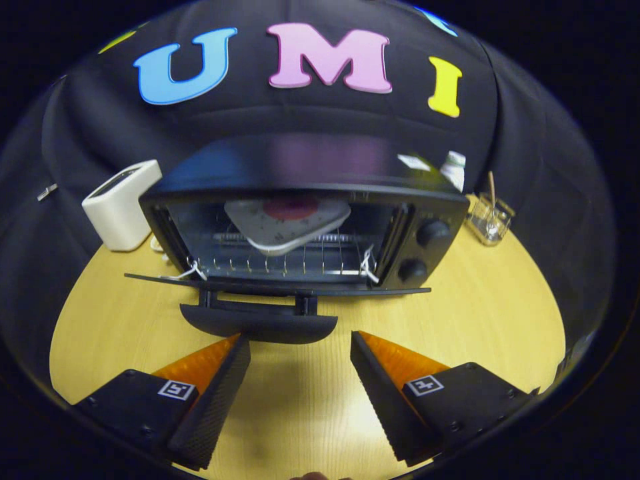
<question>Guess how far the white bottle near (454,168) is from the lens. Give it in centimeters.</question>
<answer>Close to 34.9cm.</answer>
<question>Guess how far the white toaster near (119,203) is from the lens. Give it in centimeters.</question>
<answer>Close to 29.6cm.</answer>
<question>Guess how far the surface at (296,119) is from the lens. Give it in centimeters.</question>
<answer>Close to 56.5cm.</answer>
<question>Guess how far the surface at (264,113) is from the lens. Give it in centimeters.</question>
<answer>Close to 53.4cm.</answer>
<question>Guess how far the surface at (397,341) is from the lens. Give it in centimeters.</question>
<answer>Close to 23.5cm.</answer>
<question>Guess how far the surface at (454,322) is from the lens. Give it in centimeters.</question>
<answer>Close to 25.5cm.</answer>
